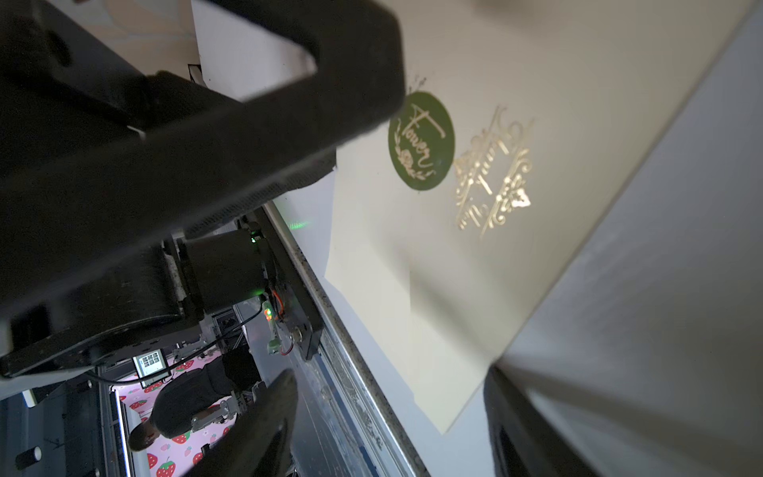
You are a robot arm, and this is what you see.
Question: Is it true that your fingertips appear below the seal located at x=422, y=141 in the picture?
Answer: yes

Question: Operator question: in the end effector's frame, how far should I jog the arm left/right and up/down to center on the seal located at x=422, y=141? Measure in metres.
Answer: right: 0.011, up: 0.073

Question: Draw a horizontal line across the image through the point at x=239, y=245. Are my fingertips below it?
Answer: yes

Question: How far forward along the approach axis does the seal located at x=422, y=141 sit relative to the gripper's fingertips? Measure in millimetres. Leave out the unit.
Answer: 34

